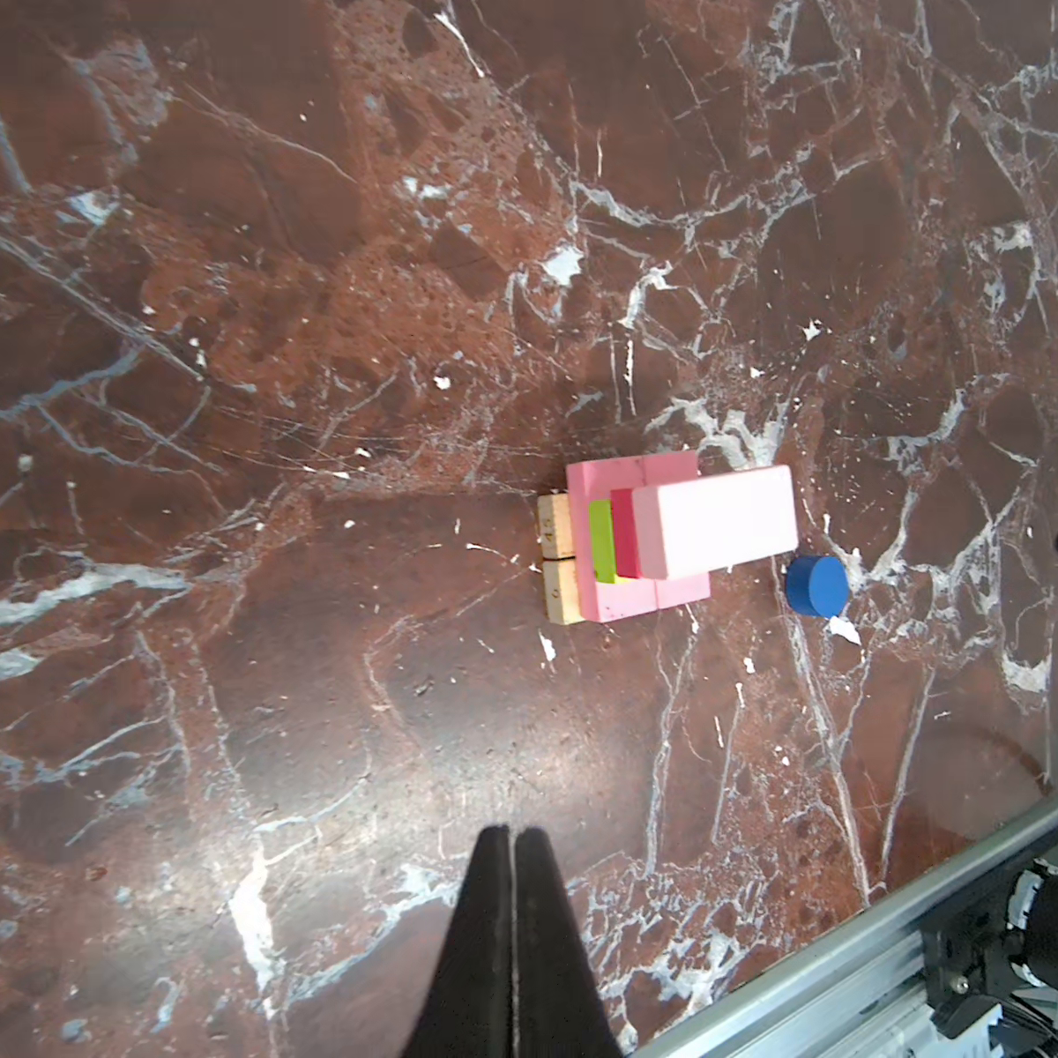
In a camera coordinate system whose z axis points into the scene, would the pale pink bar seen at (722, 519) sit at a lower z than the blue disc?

yes

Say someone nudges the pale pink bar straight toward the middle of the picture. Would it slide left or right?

left

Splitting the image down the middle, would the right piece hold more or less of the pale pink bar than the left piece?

more

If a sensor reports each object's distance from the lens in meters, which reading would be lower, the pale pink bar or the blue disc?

the pale pink bar

